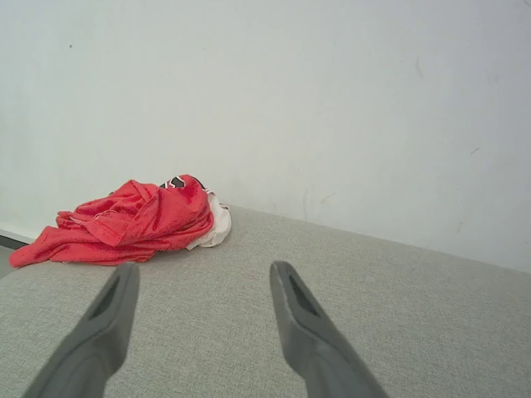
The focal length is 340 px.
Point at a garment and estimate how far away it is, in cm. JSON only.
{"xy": [150, 219], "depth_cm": 36.1}
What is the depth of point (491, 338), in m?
0.293
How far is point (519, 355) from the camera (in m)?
0.278
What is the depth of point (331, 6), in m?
0.505
